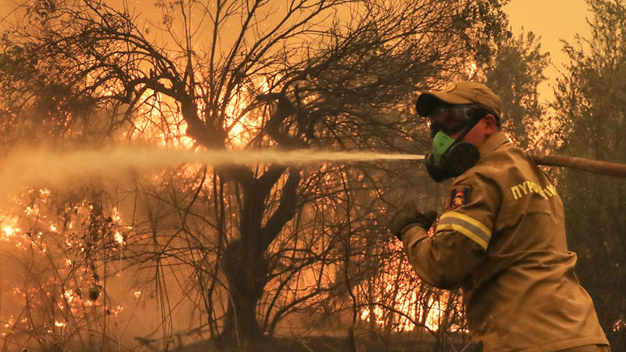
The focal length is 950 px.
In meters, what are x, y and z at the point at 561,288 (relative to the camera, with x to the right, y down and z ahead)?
(0.84, 0.39, 3.23)

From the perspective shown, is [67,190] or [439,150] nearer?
[439,150]

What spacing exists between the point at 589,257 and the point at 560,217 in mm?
8395

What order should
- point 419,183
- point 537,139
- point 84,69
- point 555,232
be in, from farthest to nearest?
point 419,183 → point 537,139 → point 84,69 → point 555,232

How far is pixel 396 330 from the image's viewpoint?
12.4 meters

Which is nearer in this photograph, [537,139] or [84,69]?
[84,69]

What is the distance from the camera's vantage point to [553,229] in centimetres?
332

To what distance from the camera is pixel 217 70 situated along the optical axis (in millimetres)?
10912

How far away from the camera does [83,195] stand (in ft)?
35.2

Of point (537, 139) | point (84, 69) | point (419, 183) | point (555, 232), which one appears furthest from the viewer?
point (419, 183)

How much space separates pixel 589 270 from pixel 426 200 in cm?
397

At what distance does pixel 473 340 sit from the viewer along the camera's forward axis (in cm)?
353

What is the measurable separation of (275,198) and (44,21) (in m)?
3.33

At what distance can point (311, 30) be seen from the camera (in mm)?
10947

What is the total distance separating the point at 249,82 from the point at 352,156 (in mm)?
5055

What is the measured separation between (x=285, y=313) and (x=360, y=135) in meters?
2.26

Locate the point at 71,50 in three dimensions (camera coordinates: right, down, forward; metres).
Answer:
(-2.67, -1.37, 10.49)

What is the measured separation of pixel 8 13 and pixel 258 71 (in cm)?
1436

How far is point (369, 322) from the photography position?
31.3ft

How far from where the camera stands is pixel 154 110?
11.1 metres

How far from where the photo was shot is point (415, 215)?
3607 millimetres

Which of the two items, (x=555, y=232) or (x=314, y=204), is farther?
(x=314, y=204)

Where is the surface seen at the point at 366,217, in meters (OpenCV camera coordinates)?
(0.59, 0.46, 10.38)
